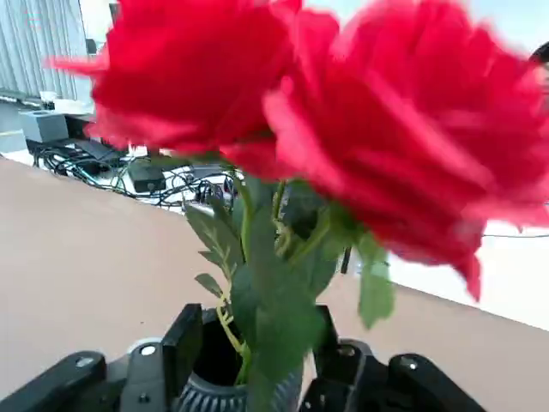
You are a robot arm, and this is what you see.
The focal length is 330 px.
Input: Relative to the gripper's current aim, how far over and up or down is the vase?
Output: Left: 3.3 cm, then down: 6.7 cm.
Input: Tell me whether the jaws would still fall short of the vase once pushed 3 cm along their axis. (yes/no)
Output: Yes.
